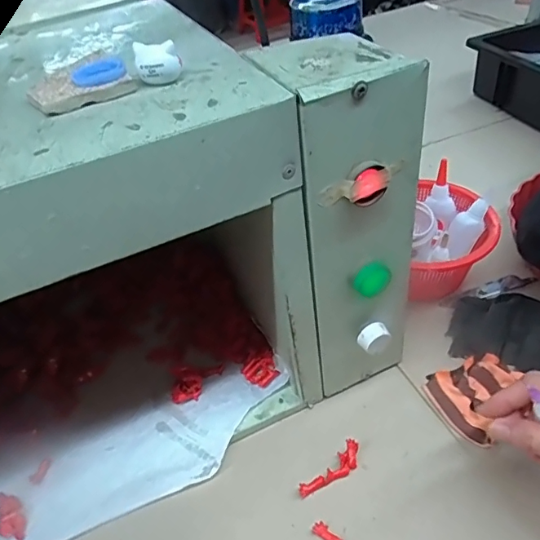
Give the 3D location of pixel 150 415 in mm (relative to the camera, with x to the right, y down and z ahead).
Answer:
(-109, 132, 431)

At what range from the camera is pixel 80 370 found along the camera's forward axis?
1.531ft

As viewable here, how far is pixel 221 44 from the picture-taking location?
1.033ft

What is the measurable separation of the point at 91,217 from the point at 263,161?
97 mm

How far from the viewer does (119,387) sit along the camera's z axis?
45.4 cm

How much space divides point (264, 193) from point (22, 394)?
0.33 meters

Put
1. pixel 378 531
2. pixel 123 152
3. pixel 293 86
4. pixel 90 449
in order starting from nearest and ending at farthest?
pixel 123 152 → pixel 293 86 → pixel 378 531 → pixel 90 449

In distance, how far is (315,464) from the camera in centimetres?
39.8

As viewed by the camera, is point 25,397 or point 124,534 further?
point 25,397

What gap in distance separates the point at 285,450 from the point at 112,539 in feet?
0.50

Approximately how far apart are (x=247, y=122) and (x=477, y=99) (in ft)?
2.37

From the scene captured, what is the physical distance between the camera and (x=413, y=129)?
0.30 m

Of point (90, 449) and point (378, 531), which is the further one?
point (90, 449)

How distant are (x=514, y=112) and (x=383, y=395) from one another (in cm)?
57.8

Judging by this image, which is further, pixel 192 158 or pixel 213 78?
pixel 213 78

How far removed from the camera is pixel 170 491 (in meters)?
0.39

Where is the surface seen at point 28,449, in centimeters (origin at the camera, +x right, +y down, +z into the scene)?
(-21.0, 15.7, 41.2)

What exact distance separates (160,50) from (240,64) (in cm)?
4.9

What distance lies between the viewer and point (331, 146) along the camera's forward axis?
10.94 inches

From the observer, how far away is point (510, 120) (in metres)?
0.77

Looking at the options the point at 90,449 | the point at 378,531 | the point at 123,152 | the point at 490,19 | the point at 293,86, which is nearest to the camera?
the point at 123,152

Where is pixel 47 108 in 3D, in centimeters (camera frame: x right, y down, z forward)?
(-12.2, -8.8, 25.9)

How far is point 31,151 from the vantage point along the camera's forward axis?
23.6 centimetres
